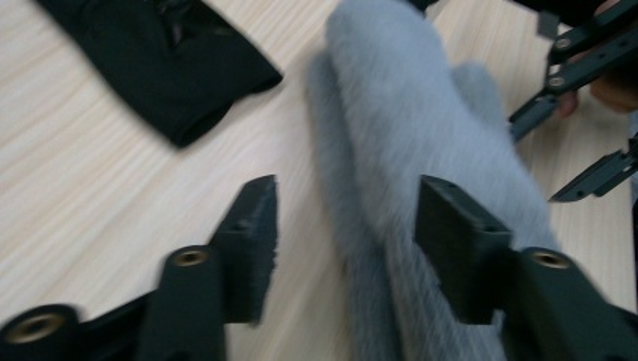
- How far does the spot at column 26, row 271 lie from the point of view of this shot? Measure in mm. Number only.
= 151
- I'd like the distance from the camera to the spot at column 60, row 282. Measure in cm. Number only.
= 15.2
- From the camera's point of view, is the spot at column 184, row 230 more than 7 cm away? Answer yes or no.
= Yes
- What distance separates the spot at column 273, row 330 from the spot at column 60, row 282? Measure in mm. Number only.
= 102
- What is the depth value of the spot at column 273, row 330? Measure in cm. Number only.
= 15.9
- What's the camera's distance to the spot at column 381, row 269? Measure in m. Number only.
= 0.163
